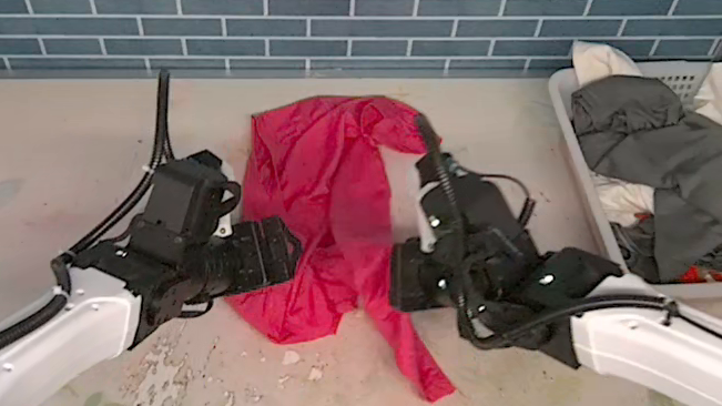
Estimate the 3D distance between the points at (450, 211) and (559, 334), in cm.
12.1
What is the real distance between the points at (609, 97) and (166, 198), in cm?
64.5
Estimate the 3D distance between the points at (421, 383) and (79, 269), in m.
0.436
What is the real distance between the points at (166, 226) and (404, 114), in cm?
54.5
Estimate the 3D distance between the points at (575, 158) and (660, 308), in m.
0.483
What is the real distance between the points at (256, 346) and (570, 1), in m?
0.663
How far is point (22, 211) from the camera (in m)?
1.084
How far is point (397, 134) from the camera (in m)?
1.151
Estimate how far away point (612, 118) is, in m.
1.076
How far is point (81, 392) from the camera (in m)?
0.922
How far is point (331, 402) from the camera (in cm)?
91.3
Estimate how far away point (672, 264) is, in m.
0.961
